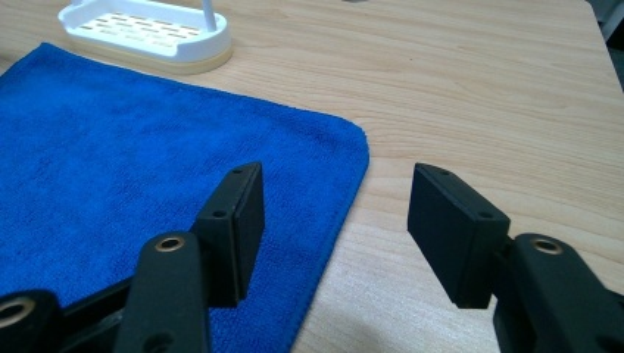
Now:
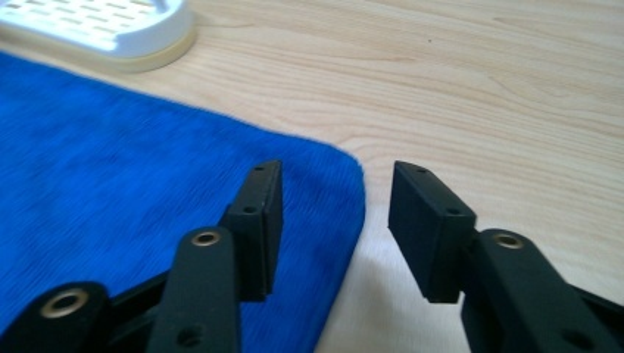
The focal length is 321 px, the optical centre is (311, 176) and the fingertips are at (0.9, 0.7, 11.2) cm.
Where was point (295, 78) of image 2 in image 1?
[311, 81]
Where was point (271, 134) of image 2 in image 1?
[298, 110]
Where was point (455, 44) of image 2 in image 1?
[429, 62]
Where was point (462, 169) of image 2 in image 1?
[436, 137]
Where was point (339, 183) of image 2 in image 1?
[349, 139]
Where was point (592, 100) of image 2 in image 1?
[528, 98]
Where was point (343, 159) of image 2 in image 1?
[351, 126]
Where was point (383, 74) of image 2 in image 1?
[377, 79]
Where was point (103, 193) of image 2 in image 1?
[171, 148]
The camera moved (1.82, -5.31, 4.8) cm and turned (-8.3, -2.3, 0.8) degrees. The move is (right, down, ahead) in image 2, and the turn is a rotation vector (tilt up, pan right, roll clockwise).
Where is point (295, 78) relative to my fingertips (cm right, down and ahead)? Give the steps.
In image 1: (311, 81)
Lens distortion: small
Corrected for the turn = (311, 81) rotated by (8.3, 2.3, -0.8) degrees = (323, 28)
Disparity in y = 28 - 78 = -50 px
Pixels from centre = 28 - 176 = -148 px
Depth = (focal length · move down - pixels from centre · move ahead) / disparity = (321 · (-5.31) - (-148) · 4.8) / (-50) = (-1704.51 - (-710.4)) / (-50) = -994.11 / (-50) = 19.9 cm
Right of the camera = (x - centre x) · depth / focal length = (295 - 311) · 19.9 / 321 = -1.0 cm
Down from the camera = (y - centre y) · depth / focal length = (78 - 176) · 19.9 / 321 = -6.1 cm
From the fingertips = (right, down, depth) - fingertips = (-1.0, -6.1, 19.9) - (0.9, 0.7, 11.2) = (-1.9, -6.8, 8.7) cm
If I closed now, would that point be between the fingertips? no
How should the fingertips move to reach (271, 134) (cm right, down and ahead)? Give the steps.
In image 1: (298, 110)
Lens distortion: small
Corrected for the turn = (298, 110) rotated by (8.3, 2.3, -0.8) degrees = (309, 60)
Disparity in y = 60 - 134 = -74 px
Pixels from centre = 60 - 176 = -116 px
Depth = (focal length · move down - pixels from centre · move ahead) / disparity = (321 · (-5.31) - (-116) · 4.8) / (-74) = (-1704.51 - (-556.8)) / (-74) = -1147.71 / (-74) = 15.5 cm
Right of the camera = (x - centre x) · depth / focal length = (271 - 311) · 15.5 / 321 = -1.9 cm
Down from the camera = (y - centre y) · depth / focal length = (134 - 176) · 15.5 / 321 = -2.0 cm
From the fingertips = (right, down, depth) - fingertips = (-1.9, -2.0, 15.5) - (0.9, 0.7, 11.2) = (-2.8, -2.7, 4.3) cm
If I closed now, would that point be between the fingertips? no
